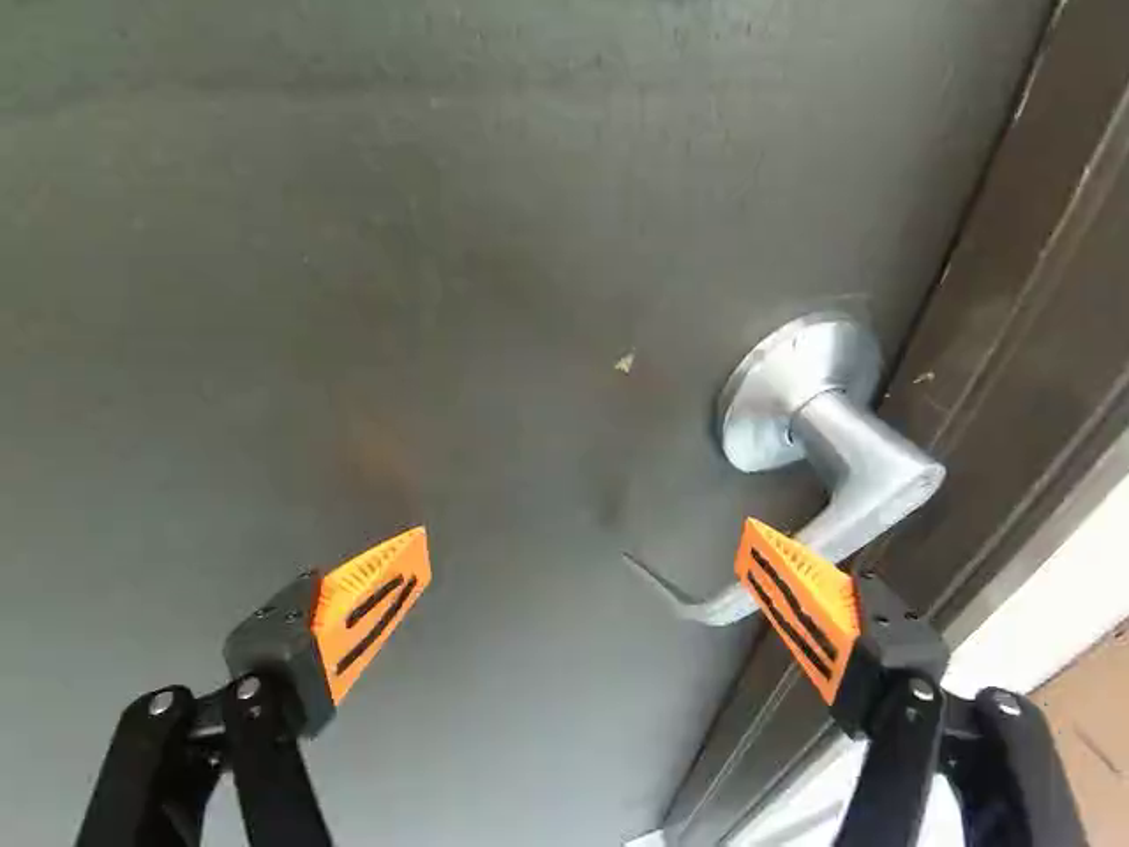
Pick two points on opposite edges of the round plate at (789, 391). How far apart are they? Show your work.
Physical span: about 8.1 cm
Edges: (722, 446), (867, 328)
Apparent span = sqrt((867 - 722)^2 + (446 - 328)^2) = 187 px
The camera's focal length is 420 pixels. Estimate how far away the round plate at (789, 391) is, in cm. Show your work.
Depth = focal length * physical span / apparent span = 420 * 8.1 / 187 = 18.2 cm
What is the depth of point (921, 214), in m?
0.167
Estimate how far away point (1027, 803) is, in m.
0.076
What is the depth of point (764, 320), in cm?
17.6
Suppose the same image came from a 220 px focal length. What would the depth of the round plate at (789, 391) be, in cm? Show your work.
Depth = focal length * physical span / apparent span = 220 * 8.1 / 187 = 9.5 cm
